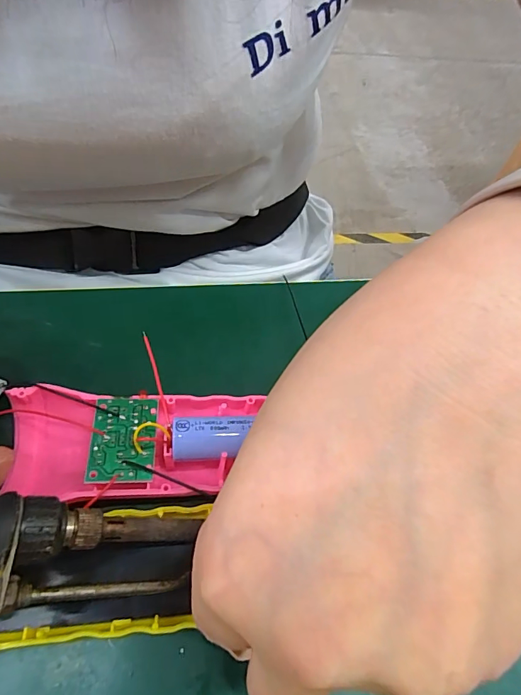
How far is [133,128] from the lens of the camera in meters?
0.16

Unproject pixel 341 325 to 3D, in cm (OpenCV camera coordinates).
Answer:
(1.9, -0.5, 9.9)

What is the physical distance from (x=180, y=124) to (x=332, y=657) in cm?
16.8

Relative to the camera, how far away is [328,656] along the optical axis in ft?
0.26

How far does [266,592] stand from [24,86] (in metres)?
0.17

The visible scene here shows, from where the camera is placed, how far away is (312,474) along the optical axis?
8.5 centimetres

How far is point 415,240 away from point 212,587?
143.4 cm

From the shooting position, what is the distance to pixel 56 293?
9.60 inches

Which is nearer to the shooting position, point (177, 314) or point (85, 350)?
point (85, 350)

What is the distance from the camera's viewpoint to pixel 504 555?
79 mm

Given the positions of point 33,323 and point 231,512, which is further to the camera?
point 33,323

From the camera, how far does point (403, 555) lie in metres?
0.08

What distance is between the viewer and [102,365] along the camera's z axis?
0.724ft

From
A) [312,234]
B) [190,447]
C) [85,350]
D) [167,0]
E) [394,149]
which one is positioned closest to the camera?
[167,0]

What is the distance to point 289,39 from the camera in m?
0.15

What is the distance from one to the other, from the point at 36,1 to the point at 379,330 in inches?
5.89

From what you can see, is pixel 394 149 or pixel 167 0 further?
pixel 394 149

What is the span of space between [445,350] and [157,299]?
0.657 ft

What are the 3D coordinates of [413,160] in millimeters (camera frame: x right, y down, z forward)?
(575, -702, 1573)

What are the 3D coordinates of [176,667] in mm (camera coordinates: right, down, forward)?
(-30, 116, 152)

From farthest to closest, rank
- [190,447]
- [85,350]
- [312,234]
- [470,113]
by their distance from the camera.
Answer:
[470,113], [312,234], [85,350], [190,447]

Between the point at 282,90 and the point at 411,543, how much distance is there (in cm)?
16.4

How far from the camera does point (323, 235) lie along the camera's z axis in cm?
34.8
